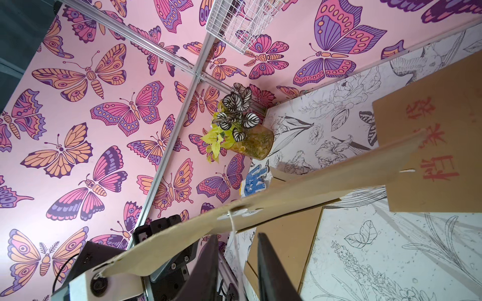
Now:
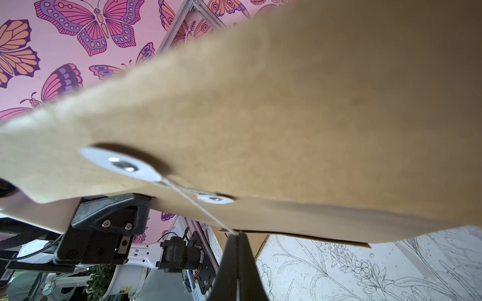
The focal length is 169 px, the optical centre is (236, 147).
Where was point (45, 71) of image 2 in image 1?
[96, 156]
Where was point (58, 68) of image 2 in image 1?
[105, 151]
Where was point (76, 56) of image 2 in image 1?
[118, 138]
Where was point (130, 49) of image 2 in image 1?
[156, 123]
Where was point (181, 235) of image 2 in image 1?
[217, 289]
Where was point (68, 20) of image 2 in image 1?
[111, 115]
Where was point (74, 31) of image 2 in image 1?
[115, 121]
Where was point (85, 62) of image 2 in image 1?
[124, 142]
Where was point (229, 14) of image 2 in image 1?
[229, 77]
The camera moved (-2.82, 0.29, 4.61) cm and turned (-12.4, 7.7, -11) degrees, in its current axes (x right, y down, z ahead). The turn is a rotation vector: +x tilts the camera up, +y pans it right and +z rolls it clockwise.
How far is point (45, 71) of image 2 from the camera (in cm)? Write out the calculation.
Match in image 1: (96, 156)
Lens distortion: small, but non-square pixels can throw off triangulation
Depth ≈ 53.6 cm
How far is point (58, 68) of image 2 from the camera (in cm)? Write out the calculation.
Match in image 1: (105, 151)
Lens distortion: small, but non-square pixels can throw off triangulation
Depth ≈ 54.7 cm
